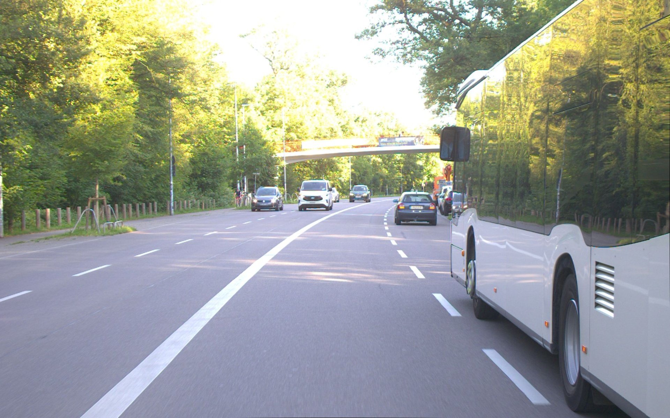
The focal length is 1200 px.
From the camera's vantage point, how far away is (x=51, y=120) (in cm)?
3591

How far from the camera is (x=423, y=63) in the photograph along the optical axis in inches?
2105

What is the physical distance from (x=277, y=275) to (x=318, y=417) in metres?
12.4

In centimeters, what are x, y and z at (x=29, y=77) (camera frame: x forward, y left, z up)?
(3887, 988, 412)

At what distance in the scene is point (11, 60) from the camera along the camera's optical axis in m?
37.7

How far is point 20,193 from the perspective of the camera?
1634 inches

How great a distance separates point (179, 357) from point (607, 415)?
4.58m

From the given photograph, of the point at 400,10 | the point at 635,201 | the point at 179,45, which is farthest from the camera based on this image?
the point at 179,45

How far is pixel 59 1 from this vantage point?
3654 cm

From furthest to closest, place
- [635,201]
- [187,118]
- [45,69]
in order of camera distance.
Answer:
[187,118] > [45,69] > [635,201]

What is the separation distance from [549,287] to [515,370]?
1.29 metres

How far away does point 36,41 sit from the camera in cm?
3608

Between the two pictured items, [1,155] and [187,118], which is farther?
[187,118]

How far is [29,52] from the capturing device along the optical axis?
37361 millimetres

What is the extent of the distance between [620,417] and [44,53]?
32.1m

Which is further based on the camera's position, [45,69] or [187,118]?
[187,118]

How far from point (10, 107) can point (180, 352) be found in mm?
26362

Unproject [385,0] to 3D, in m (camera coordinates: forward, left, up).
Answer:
(62.84, -2.77, 10.67)

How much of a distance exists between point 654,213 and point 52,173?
49018 mm

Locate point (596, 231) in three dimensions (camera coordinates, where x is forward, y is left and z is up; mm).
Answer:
(7552, -1664, -169)

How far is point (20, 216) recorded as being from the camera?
4313 cm

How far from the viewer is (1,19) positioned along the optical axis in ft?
111

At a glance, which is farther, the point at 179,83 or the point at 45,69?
the point at 179,83
